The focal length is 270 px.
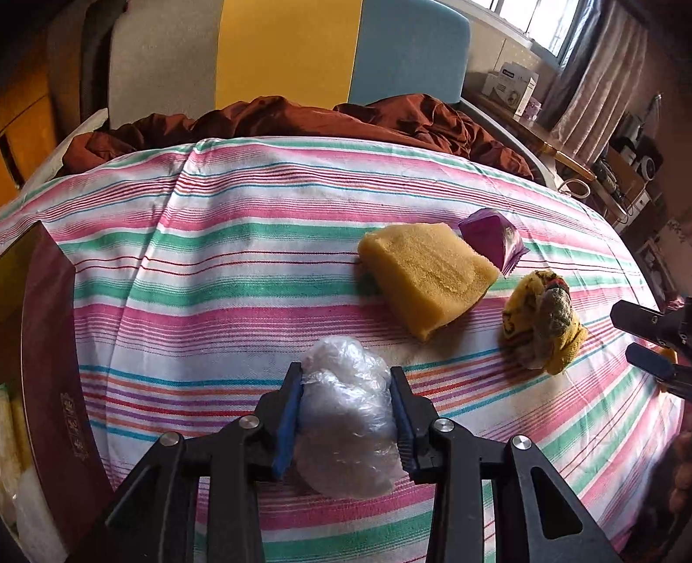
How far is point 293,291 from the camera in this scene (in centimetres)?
14.6

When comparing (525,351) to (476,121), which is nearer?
(525,351)

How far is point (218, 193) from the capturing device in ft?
0.622

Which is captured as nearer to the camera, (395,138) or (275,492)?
(275,492)

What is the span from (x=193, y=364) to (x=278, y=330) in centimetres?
4.8

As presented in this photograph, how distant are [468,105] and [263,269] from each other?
0.877m

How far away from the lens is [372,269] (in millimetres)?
154

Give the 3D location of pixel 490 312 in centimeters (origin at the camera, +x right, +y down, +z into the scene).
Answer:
(10.1, 2.0, 16.8)

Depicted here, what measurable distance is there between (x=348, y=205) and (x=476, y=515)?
0.198m

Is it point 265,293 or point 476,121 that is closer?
point 265,293

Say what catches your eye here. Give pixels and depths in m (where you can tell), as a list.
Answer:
- crumpled clear plastic bag (346, 416)
- dark red box (53, 373)
- yellow knitted sock (544, 322): 0.128 m
- striped cloth (223, 276): 0.144 m
- purple snack packet (491, 239): 0.184 m
- yellow sponge (426, 276): 0.131 m

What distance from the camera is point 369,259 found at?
0.501 feet

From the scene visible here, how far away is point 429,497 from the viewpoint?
0.302ft

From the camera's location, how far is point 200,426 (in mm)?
97

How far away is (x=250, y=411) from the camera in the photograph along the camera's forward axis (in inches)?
4.11

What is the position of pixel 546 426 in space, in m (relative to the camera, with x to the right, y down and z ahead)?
(0.136, 0.093, 0.122)

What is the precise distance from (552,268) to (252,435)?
29.8 centimetres

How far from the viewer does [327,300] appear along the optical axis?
147 mm
